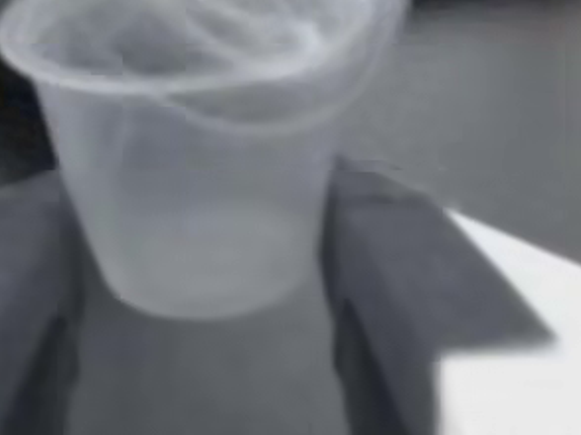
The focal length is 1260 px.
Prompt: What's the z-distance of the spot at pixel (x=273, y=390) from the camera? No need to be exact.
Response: 0.39 m.

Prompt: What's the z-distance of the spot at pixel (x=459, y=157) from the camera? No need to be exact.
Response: 0.48 m.

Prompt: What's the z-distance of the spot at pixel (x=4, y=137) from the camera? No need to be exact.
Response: 0.52 m.

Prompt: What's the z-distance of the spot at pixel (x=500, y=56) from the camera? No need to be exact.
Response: 0.54 m.

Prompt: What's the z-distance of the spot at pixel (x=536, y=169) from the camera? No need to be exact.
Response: 0.47 m.

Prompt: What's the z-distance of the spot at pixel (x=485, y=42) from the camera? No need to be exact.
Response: 0.55 m.

